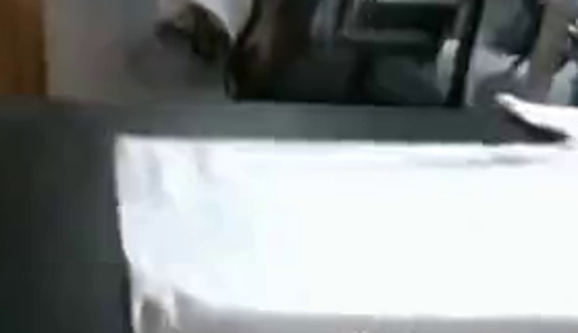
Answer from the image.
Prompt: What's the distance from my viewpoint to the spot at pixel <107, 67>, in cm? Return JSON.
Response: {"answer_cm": 330.3}

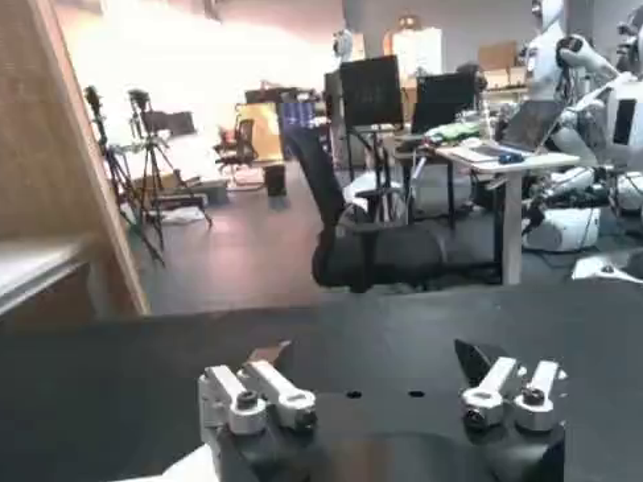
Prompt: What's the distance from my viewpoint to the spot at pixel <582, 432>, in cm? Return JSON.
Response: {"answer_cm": 35.2}

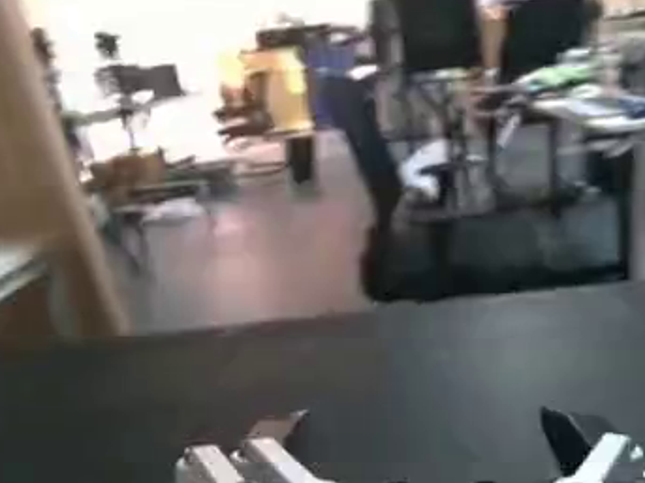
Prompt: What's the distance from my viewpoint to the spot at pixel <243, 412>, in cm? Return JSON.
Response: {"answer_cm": 53.7}

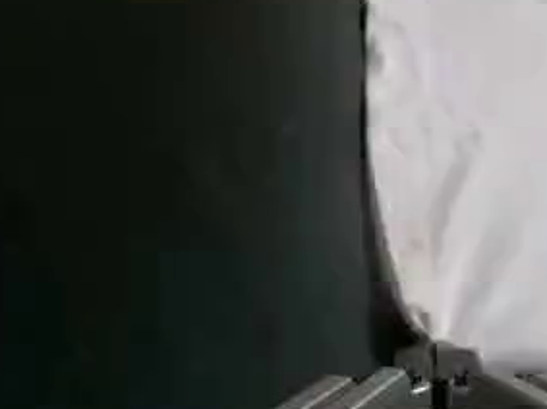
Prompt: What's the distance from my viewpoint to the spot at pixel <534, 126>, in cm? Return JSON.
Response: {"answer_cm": 35.3}

